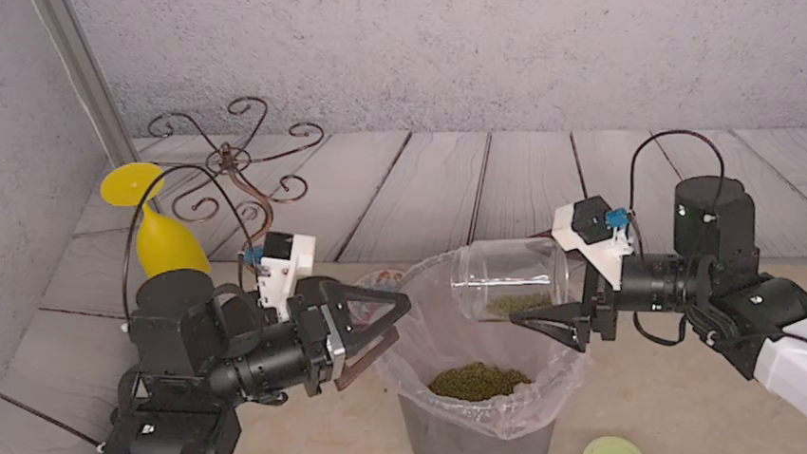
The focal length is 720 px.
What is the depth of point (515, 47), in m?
0.982
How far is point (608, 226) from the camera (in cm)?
61.9
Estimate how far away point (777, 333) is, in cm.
57.2
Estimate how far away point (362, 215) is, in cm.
120.0
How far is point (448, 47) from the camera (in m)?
0.983
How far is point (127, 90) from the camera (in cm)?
102.3
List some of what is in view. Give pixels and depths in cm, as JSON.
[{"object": "pile of green mung beans", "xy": [478, 381], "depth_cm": 99.8}]
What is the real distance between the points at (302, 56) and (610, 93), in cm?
44.0
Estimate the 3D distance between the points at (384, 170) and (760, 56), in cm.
57.0
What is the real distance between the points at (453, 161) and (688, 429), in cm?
53.8
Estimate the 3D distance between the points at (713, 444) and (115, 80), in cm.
98.6
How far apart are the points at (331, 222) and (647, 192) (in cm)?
52.5
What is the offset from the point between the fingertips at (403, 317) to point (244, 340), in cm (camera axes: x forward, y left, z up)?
-6.3, 12.7, -1.9
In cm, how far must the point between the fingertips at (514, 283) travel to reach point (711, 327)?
20.4
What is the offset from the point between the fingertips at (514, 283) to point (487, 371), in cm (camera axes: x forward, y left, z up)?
27.6, 2.3, -11.0
